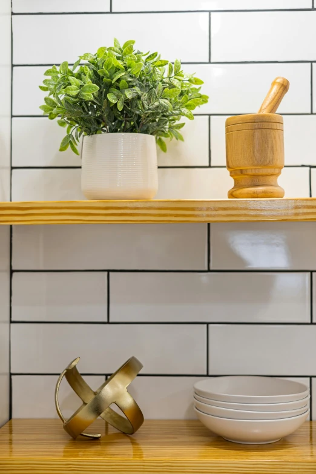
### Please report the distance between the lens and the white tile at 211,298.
That's 113.2 cm.

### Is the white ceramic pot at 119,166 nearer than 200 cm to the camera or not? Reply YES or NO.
YES

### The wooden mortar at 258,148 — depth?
Close to 100.6 cm.

